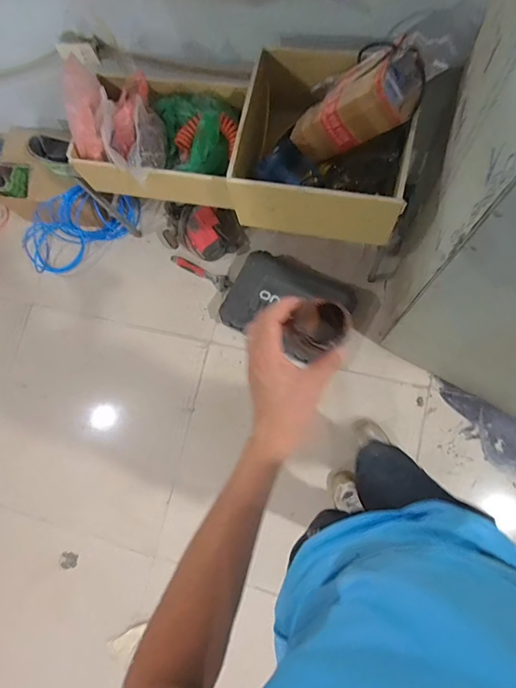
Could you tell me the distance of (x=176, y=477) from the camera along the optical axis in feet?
4.829

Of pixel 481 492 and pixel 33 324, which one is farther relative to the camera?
pixel 33 324

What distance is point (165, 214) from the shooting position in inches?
63.50

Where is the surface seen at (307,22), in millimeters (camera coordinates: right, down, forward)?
(116, -745, 931)

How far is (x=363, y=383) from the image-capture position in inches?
55.40

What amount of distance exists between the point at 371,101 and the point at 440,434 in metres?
1.042

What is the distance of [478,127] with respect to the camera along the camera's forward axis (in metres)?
0.687

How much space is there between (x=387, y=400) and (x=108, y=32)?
4.517 ft

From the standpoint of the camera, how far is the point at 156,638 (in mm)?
352

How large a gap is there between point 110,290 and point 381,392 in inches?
45.10

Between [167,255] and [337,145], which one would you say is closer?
[337,145]

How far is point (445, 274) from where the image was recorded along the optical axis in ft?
2.291

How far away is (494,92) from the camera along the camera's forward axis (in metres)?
0.623

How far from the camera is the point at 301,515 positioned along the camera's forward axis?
135.2cm

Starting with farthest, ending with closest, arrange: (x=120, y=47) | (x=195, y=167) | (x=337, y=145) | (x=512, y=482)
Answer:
(x=512, y=482)
(x=120, y=47)
(x=195, y=167)
(x=337, y=145)

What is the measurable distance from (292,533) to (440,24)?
1.434m

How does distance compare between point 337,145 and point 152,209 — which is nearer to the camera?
point 337,145

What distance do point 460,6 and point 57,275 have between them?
5.198 ft

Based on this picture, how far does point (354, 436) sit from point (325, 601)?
982 mm

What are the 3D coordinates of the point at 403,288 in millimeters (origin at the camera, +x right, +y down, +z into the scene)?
(433, -166, 1200)

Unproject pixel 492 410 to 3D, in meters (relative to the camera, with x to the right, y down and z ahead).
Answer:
(0.777, 0.219, 1.333)

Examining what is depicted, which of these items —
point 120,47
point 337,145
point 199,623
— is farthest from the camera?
point 120,47

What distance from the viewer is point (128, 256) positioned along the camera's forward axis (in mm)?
1659
